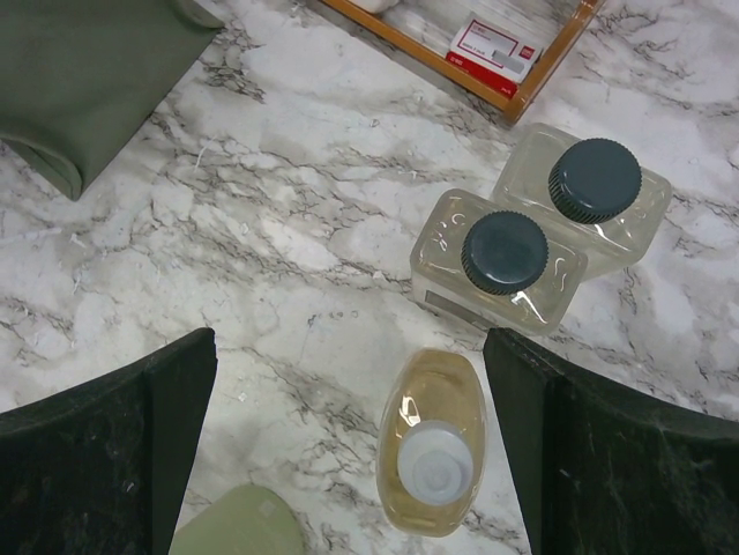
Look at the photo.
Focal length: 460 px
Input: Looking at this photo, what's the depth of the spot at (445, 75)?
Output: 0.394 m
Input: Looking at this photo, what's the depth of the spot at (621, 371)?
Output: 0.348 m
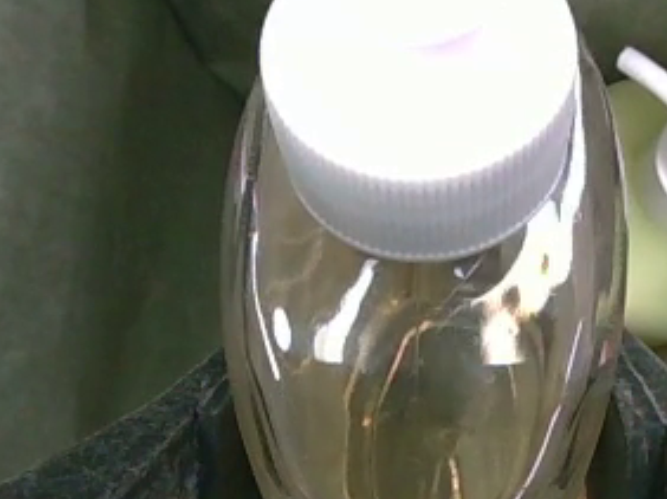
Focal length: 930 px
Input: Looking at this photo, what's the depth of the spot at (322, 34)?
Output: 0.086 m
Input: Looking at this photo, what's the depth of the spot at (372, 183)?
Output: 0.086 m
